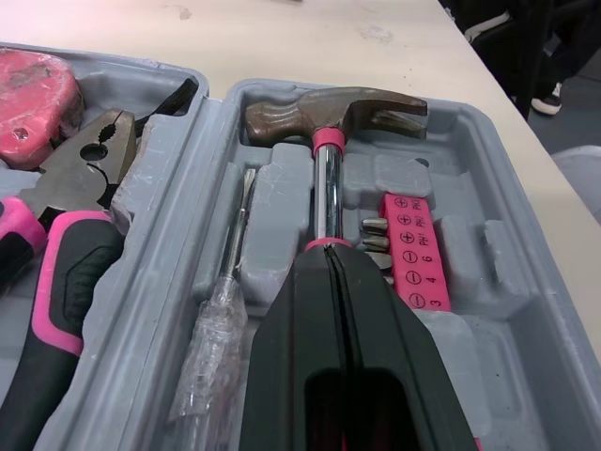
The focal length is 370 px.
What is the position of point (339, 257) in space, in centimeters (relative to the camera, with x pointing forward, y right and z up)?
(8.8, 0.9, -0.8)

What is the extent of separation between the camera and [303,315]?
67 millimetres

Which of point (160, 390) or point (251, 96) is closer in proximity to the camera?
point (160, 390)

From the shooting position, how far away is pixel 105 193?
0.12 metres

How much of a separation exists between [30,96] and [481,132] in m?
0.19

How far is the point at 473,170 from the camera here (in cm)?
15.2

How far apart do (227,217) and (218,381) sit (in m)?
0.05

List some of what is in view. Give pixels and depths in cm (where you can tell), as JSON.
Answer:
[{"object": "clear-handled screwdriver", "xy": [225, 310]}, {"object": "hammer", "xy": [334, 113], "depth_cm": 14.6}]

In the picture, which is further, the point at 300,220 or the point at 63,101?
the point at 63,101

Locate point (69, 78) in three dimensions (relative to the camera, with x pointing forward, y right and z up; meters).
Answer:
(0.158, -0.101, 0.064)

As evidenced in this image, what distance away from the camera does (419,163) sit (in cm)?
14.2

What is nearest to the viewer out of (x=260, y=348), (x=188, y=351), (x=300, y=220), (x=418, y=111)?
(x=260, y=348)

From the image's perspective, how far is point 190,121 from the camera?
0.474 feet

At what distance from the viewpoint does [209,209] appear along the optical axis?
0.376ft

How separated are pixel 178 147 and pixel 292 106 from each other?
0.05m

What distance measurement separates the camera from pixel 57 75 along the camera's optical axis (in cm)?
15.7

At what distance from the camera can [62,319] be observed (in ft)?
0.31

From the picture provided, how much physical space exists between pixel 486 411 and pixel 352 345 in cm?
4.7
